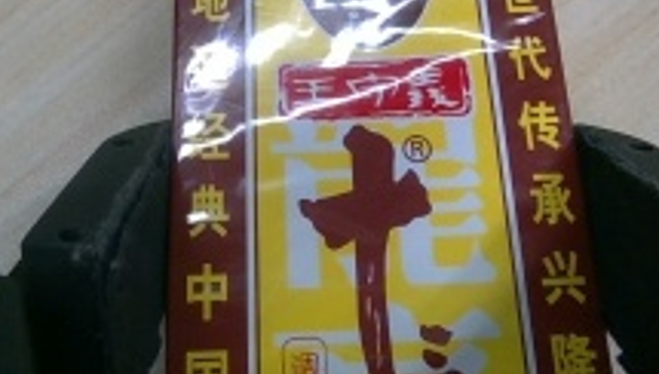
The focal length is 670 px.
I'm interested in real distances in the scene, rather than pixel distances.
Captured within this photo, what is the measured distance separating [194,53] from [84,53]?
4.8 cm

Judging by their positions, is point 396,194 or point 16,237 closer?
point 396,194

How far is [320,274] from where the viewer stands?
0.080m

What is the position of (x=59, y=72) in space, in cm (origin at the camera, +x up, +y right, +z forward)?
(2.2, -5.1, 12.2)

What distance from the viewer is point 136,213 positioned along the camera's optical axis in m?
0.073

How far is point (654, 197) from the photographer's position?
7.5 cm

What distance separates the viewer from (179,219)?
8.1 cm

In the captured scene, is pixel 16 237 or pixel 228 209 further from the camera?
pixel 16 237

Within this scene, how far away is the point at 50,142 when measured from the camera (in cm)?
11.9

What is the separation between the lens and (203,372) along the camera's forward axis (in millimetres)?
77

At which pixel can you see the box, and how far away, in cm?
(378,191), 8.3 cm

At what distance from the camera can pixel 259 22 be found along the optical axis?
0.285 feet

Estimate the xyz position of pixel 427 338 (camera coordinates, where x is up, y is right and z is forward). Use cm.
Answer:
(-1.7, 1.1, 7.9)

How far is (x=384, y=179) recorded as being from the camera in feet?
0.272

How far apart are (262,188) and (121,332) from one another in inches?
0.92

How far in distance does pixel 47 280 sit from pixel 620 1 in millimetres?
116

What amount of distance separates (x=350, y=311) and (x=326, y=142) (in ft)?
0.068
